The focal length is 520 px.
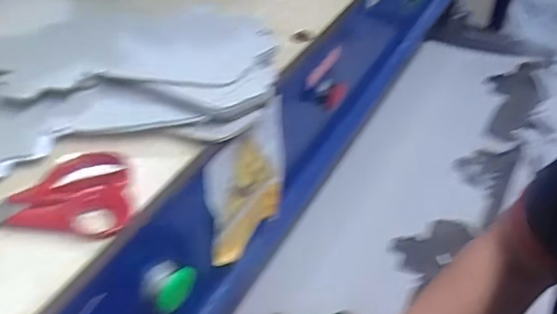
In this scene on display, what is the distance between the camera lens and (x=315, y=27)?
25.04 inches

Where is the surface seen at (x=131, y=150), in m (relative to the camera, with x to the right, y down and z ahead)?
(-0.133, -0.006, 0.469)

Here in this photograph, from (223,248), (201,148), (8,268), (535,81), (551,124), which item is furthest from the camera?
(535,81)

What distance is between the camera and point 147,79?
49.7cm

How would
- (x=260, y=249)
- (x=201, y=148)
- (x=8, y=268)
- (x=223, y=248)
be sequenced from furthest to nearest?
(x=260, y=249) > (x=223, y=248) > (x=201, y=148) > (x=8, y=268)

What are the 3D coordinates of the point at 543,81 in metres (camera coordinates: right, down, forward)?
(0.572, -0.162, 1.107)

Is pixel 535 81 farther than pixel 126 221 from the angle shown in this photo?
Yes

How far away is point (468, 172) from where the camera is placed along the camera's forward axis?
0.899 meters

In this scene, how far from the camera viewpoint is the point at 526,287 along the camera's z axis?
1.617 ft

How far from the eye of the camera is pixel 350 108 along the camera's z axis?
80.6 cm

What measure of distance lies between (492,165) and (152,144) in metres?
0.659

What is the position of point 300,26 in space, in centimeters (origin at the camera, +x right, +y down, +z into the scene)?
(2.7, -16.1, 63.7)

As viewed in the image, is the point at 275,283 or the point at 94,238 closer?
the point at 94,238

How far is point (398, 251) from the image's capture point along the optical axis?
2.514 feet

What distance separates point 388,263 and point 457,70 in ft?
1.536

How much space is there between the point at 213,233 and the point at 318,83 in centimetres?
23.0

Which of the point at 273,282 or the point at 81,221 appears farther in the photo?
the point at 273,282

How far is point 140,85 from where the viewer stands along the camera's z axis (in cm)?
49.5

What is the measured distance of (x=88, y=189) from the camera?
1.378 feet

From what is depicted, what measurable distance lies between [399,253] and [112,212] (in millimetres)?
479

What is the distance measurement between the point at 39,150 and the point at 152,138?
9.7cm

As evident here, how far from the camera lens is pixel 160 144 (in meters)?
0.471

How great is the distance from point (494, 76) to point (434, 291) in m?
0.752
